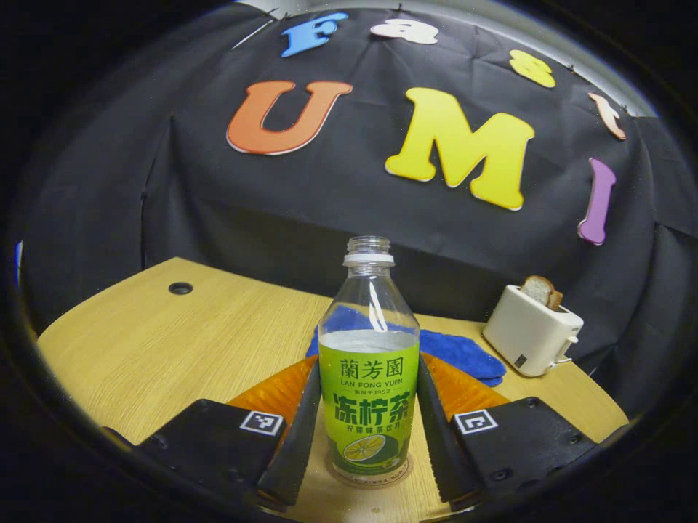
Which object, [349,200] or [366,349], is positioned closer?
[366,349]

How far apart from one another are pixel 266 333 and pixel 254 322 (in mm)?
33

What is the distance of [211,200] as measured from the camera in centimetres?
42.5

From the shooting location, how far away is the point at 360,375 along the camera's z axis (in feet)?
0.343

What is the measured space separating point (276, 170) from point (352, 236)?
0.699 feet

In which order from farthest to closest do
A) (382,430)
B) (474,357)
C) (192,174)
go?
1. (192,174)
2. (474,357)
3. (382,430)

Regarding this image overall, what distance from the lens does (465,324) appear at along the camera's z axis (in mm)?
493

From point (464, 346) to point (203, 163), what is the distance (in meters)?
0.677

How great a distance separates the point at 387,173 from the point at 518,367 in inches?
19.41

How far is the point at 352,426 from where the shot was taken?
101 mm

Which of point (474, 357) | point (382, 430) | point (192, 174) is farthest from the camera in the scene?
point (192, 174)

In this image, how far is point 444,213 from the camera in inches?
16.25

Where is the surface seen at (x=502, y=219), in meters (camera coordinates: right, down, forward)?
(0.321, -0.103, 0.406)

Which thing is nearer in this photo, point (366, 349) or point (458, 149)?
point (366, 349)

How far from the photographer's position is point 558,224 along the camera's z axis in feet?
1.318

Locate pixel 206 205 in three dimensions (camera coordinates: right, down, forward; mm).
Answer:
(-313, -138, 428)

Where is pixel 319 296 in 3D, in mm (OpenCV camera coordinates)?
(-62, 82, 474)

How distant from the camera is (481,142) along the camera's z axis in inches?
14.17

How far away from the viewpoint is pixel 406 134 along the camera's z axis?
376mm

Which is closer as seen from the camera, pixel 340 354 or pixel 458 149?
pixel 340 354

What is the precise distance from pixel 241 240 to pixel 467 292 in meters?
0.505

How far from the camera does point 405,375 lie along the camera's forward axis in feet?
0.352

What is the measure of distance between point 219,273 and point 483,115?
698 mm
